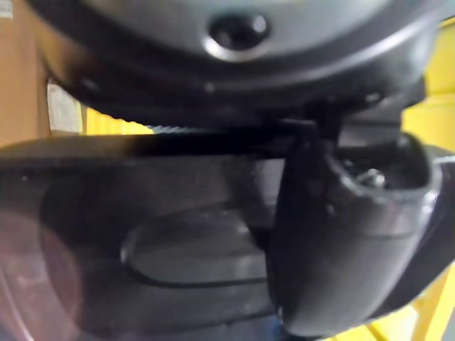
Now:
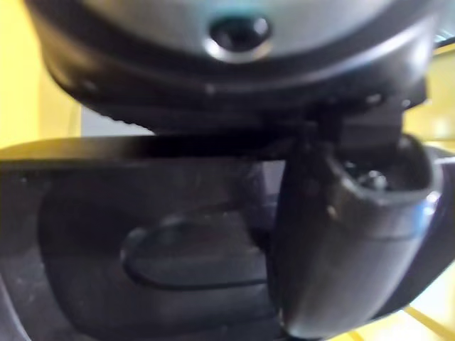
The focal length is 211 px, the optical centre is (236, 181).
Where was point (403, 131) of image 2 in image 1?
on the gripper
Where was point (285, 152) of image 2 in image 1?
on the gripper
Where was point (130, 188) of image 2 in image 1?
moved
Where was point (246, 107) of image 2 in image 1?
on the gripper
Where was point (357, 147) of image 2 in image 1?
on the gripper
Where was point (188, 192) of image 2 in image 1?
moved
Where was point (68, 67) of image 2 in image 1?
on the gripper
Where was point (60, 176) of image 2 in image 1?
on the gripper
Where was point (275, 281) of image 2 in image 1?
on the gripper
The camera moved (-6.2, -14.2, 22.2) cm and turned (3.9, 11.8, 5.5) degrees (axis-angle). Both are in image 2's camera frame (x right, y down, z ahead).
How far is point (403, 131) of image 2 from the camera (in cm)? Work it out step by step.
In image 1: it moves with the camera, so can't triangulate
Depth by eye ~ 4.9 cm
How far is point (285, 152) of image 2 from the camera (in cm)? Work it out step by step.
In image 1: it moves with the camera, so can't triangulate
Depth by eye ~ 7.6 cm
